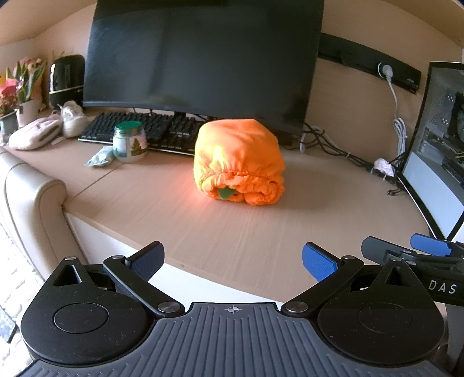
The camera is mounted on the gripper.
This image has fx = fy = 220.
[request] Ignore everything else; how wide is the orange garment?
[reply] Roughly 17.0 cm.
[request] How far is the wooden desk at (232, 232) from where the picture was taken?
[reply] 31.6 cm.
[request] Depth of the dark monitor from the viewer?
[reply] That's 44.4 cm.
